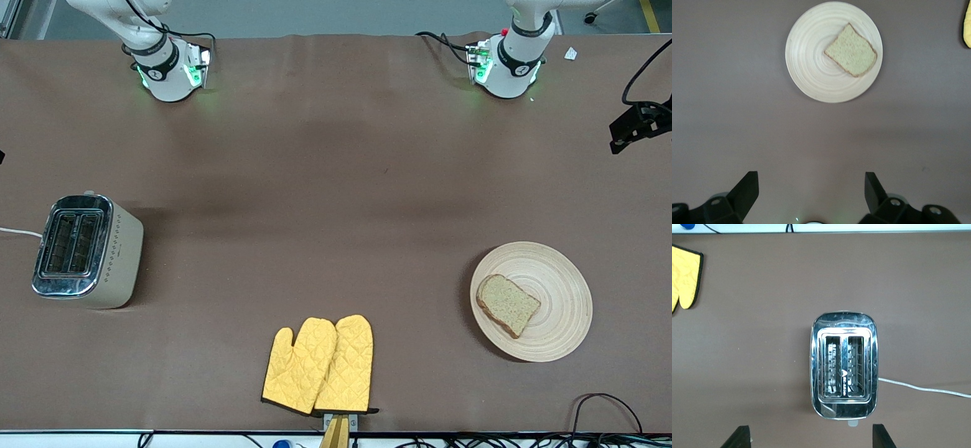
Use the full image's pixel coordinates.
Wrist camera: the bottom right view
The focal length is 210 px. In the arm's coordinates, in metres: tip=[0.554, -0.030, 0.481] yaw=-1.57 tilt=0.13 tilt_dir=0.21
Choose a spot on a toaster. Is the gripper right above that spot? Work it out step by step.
Toaster: at (844, 365)
Where the gripper would land: (823, 381)
Error right in the image ≈ 0.049 m
Error up in the image ≈ 0.034 m
Image right, in the arm's axes = (cos(yaw), sin(yaw)) = (cos(-1.57), sin(-1.57)) = (0.001, -1.000)
Image up, in the arm's axes = (-sin(yaw), cos(yaw)) = (1.000, 0.001)
Move = error right × image right + error up × image up = 0.049 × (0.001, -1.000) + 0.034 × (1.000, 0.001) = (0.034, -0.049) m
New position = tip + move = (0.554, -0.030) + (0.034, -0.049) = (0.588, -0.079) m
Length of the move = √(0.034² + (-0.049)²) = 0.060 m
Lined up (within 0.02 m)? 0.060 ≥ 0.02, so no
